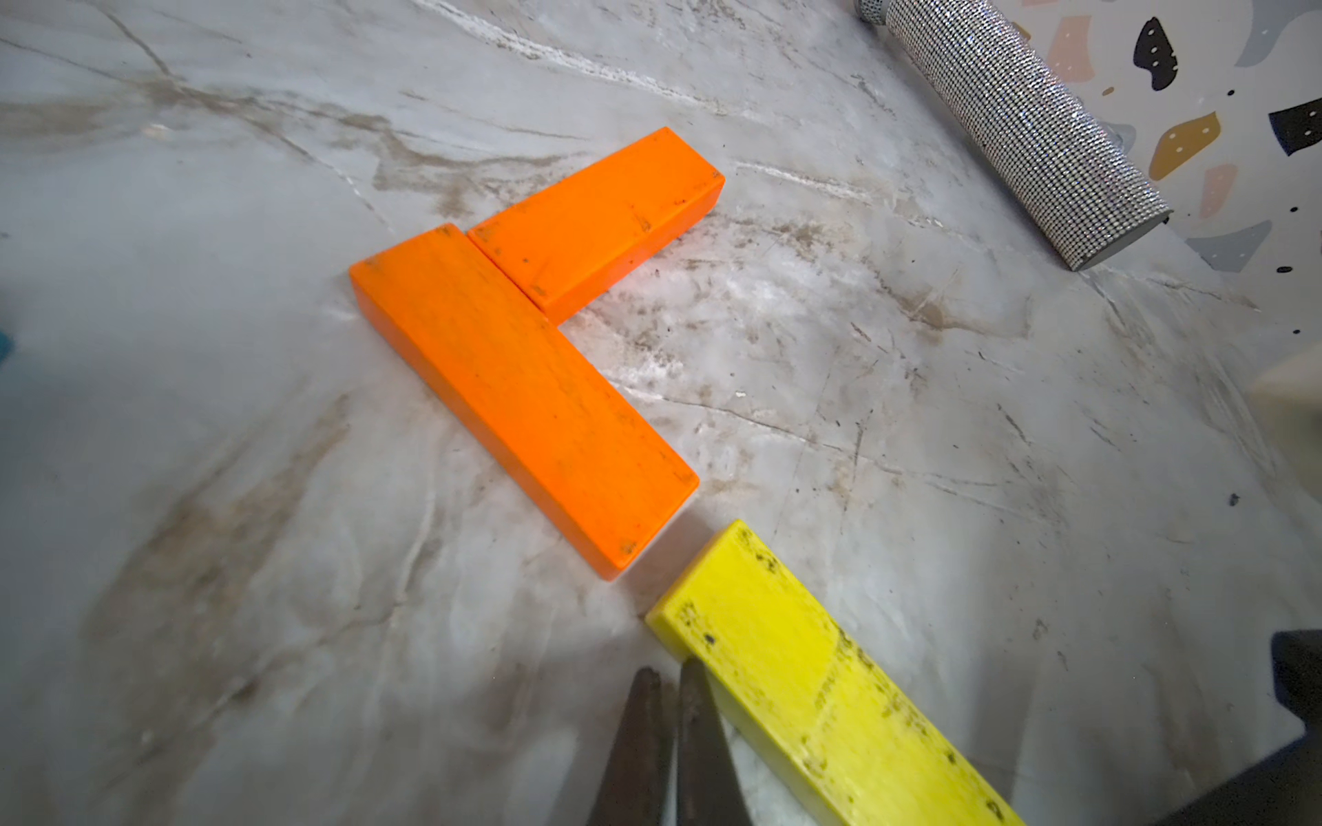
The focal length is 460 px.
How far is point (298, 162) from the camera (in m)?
0.13
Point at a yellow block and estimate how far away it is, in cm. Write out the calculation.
Position in the image: (823, 715)
Opposite edges: (774, 769), (880, 669)
Apparent span = sqrt((880 - 774)**2 + (769 - 669)**2) = 146 px
Real span ~ 3.0 cm
Depth = focal length * real span / apparent span = 460 * 3.0 / 146 = 9.5 cm
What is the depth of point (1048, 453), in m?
0.17
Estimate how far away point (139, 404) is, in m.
0.09
